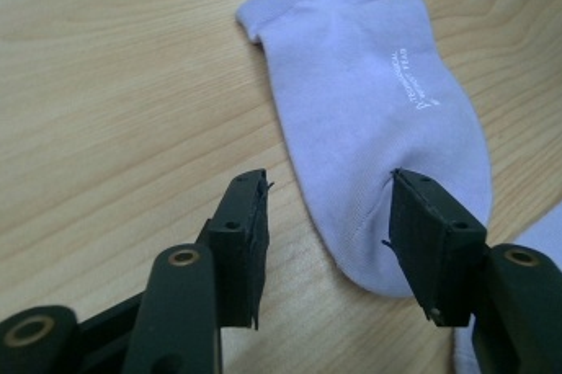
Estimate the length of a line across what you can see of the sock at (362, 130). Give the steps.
Actual size ≈ 7.7 cm
Opposite edges: (290, 157), (464, 93)
Apparent size = sqrt((464 - 290)^2 + (157 - 93)^2) = 185 px
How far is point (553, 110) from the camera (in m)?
0.16
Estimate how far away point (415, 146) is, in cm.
11.6
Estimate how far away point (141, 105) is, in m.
0.16
